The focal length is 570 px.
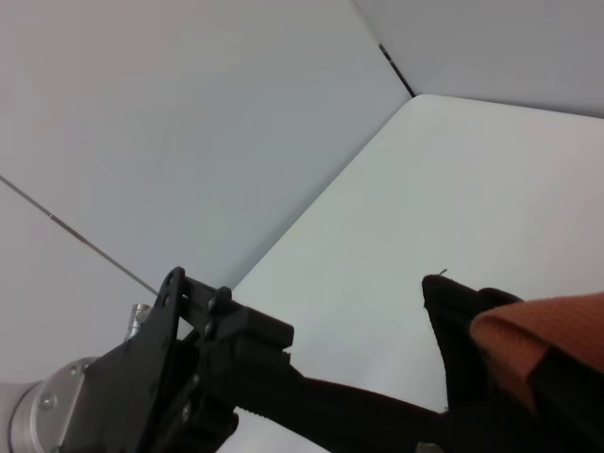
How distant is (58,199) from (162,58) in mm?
184

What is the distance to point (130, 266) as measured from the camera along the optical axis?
658mm

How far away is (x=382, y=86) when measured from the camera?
2.371 feet

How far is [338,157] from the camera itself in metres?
0.73

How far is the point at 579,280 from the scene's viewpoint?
1.363 feet

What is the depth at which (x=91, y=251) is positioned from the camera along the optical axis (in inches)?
24.87

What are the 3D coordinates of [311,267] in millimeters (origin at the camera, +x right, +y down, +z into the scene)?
(4, 44, 626)

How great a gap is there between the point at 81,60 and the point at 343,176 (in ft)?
1.05

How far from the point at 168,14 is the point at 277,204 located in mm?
248

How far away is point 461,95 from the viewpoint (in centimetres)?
66.3

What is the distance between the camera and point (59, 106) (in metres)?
0.58

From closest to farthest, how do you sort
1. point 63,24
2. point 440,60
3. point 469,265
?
1. point 469,265
2. point 63,24
3. point 440,60

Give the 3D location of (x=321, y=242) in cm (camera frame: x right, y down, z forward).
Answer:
(1.5, 1.6, 64.6)

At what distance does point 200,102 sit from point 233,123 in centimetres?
4.4

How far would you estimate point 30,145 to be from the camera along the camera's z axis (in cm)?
57.5

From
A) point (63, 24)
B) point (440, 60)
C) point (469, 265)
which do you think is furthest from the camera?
point (440, 60)

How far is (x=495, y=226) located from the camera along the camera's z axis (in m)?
0.50

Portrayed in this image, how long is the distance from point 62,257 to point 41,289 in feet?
0.13

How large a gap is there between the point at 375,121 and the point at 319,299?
0.883ft

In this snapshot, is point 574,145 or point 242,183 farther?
point 242,183

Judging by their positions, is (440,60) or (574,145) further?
(440,60)

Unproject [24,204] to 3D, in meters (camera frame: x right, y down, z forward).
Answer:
(-0.290, -0.024, 0.588)

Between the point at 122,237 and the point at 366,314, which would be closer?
the point at 366,314
